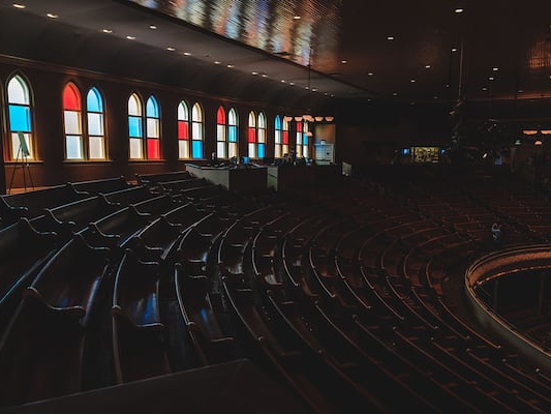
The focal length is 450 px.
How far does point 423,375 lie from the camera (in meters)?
3.23

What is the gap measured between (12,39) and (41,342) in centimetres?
848

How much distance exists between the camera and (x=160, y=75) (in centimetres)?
1286

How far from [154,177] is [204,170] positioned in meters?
1.68

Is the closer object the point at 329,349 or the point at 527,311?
the point at 329,349

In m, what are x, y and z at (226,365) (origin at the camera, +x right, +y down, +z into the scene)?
(-0.13, 0.41, 1.15)

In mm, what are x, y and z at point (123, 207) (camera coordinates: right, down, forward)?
(-2292, 8, 6741)

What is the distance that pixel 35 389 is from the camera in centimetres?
209

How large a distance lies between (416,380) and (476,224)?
11.7 m

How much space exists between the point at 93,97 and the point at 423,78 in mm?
10250

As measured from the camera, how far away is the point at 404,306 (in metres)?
5.71

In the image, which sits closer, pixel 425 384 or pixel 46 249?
pixel 425 384

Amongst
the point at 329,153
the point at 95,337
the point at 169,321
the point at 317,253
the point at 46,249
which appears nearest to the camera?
the point at 95,337

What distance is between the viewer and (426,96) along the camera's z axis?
789 inches

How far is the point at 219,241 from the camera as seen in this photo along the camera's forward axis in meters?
6.19

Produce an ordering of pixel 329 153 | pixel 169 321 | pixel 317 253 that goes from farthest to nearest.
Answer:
pixel 329 153 > pixel 317 253 > pixel 169 321

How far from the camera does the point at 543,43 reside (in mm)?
9808

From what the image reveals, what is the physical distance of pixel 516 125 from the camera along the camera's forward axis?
21207 mm

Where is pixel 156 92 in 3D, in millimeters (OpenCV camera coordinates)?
(-3515, -3378, 13222)

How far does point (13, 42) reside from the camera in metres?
8.96

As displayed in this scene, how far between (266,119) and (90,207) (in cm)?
1370

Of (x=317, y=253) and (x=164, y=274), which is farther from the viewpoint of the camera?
(x=317, y=253)

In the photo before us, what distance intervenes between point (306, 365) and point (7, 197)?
159 inches
